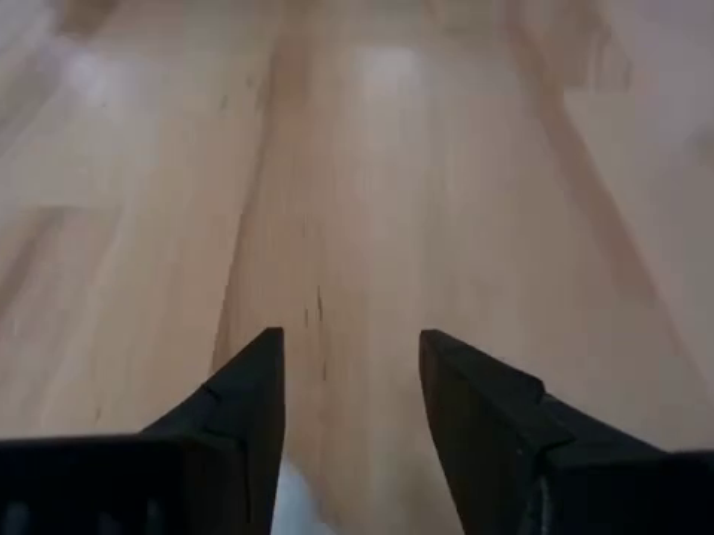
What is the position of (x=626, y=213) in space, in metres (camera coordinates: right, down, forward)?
(0.098, -0.020, 0.181)

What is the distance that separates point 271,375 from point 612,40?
10.83 inches

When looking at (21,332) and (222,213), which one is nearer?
(21,332)

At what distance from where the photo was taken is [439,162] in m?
0.20

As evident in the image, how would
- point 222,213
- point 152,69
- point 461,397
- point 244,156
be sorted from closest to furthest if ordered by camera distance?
1. point 461,397
2. point 222,213
3. point 244,156
4. point 152,69

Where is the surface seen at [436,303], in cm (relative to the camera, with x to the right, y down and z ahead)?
(2.5, 1.2, 15.5)

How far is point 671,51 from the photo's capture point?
0.26 meters

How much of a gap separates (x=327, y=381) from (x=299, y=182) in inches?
3.45

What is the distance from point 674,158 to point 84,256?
9.14 inches

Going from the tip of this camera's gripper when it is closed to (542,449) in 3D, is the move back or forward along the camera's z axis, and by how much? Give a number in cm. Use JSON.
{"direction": "back", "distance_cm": 4.6}

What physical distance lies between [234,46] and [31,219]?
14.7 centimetres

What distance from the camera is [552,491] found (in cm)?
6.2

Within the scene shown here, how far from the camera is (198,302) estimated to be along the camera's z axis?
0.508 feet

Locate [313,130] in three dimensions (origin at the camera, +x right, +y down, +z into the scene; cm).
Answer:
(-2.0, -6.1, 21.5)

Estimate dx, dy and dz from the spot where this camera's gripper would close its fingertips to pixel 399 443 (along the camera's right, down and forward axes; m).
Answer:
(0.007, 0.026, 0.017)

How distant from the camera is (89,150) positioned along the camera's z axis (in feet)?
0.68

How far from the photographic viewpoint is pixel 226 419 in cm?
6.3

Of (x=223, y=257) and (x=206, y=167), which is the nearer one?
(x=223, y=257)

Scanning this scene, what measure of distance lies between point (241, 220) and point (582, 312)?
120 millimetres

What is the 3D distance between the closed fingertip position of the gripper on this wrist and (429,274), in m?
0.06

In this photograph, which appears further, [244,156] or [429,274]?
[244,156]

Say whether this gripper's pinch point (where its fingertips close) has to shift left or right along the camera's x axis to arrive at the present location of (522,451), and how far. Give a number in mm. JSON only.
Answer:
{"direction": "right", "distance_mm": 19}

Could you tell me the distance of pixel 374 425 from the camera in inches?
5.10

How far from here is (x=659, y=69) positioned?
244mm

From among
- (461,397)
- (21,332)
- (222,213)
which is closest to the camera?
(461,397)

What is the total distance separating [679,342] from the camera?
0.480 ft
